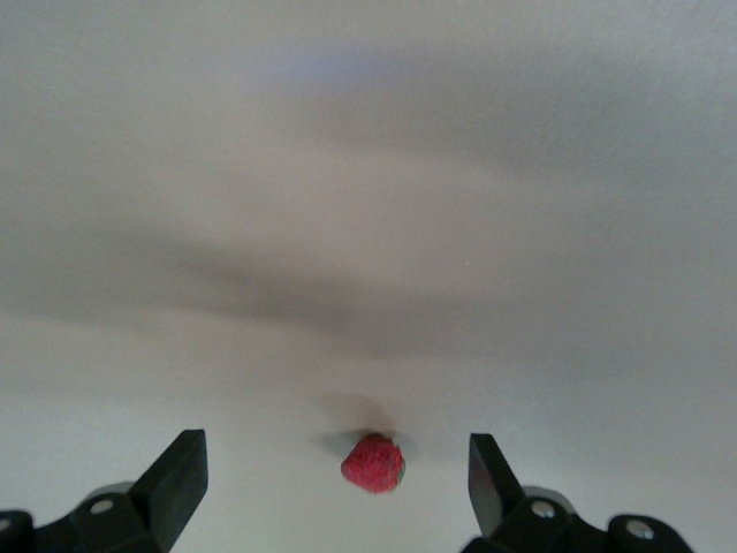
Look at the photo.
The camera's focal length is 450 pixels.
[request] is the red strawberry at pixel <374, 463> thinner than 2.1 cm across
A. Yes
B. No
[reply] B
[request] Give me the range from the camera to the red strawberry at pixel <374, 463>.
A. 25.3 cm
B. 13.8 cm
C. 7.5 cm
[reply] A
